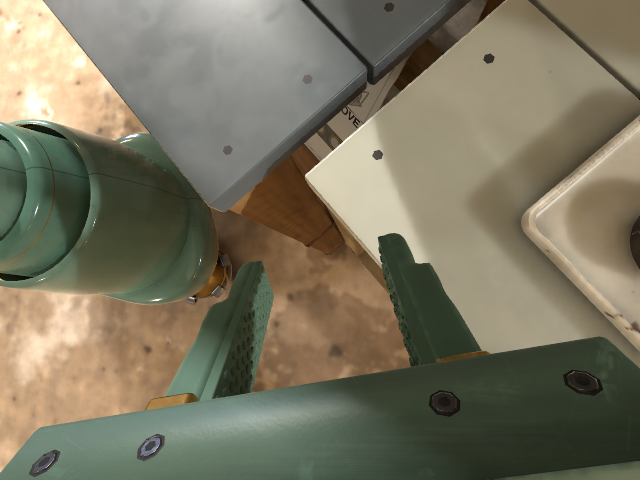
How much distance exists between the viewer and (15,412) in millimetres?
1158

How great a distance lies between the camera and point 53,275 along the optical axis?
1.967 feet

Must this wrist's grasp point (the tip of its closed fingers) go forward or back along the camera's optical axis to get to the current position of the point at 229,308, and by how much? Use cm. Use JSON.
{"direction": "back", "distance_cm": 3.4}

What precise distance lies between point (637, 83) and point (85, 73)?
61.06 inches

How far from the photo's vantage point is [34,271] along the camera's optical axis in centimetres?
60.7

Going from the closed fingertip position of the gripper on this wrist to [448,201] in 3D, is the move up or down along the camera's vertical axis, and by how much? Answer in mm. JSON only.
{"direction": "up", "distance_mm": 36}

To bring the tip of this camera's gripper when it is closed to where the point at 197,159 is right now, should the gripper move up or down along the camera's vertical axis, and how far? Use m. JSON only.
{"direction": "up", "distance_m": 0.066}

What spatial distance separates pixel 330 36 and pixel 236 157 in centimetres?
10.1

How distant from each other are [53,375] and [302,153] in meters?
1.181

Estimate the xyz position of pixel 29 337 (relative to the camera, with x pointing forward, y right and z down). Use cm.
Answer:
(117.6, -99.7, 33.5)

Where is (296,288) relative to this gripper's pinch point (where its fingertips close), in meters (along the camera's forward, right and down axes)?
(0.928, -0.076, 0.141)

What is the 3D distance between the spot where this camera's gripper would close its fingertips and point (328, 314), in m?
0.935

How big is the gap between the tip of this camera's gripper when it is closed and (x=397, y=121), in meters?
0.117

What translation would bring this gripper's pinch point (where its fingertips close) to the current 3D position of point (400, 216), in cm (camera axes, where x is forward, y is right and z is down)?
(5.8, 4.8, -2.7)

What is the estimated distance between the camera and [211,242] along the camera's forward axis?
35.52 inches

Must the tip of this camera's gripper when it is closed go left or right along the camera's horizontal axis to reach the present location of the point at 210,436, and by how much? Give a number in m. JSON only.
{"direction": "left", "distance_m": 0.020}

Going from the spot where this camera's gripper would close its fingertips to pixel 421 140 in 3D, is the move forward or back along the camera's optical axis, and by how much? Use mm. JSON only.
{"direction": "forward", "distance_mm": 60}

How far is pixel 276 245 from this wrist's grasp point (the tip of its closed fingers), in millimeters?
958

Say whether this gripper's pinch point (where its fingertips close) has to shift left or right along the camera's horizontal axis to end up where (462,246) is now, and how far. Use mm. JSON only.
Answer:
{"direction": "right", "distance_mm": 83}

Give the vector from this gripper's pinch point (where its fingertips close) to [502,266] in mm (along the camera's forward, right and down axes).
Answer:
(48, 105, 3)
